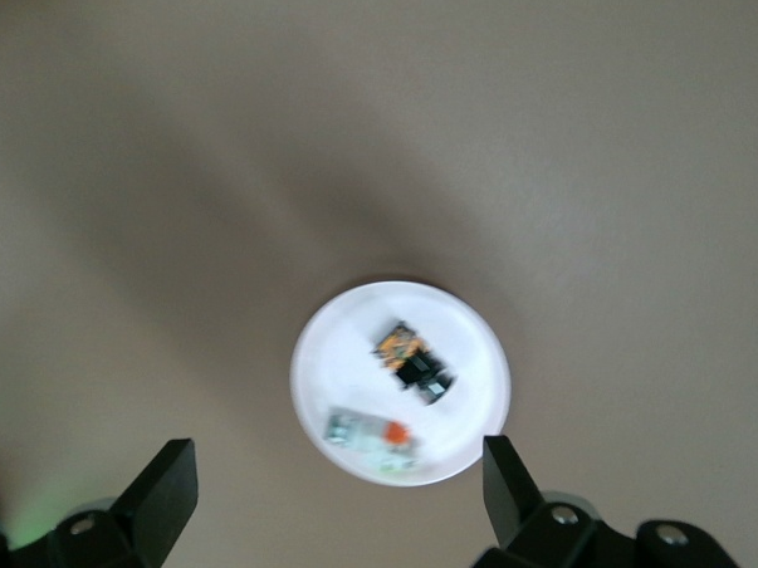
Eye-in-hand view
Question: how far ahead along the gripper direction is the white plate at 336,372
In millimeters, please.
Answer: approximately 270 mm

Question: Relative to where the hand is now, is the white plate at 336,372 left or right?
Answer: left

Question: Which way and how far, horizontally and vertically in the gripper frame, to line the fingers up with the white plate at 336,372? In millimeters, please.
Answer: 18 mm left and 66 mm down

